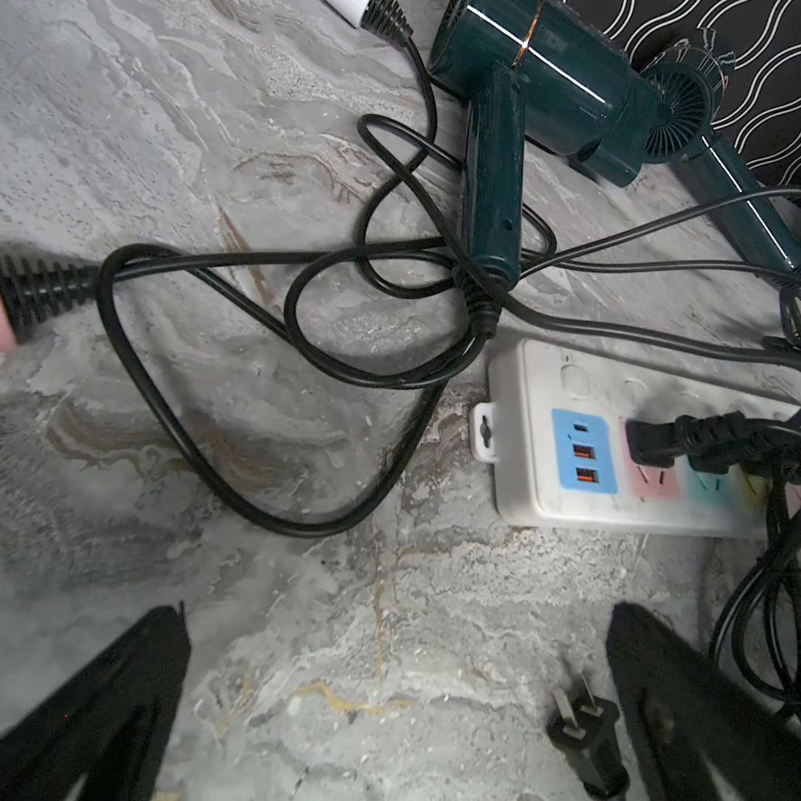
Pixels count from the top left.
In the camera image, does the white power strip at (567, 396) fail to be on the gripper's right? no
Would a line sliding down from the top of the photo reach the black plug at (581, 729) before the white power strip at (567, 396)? no
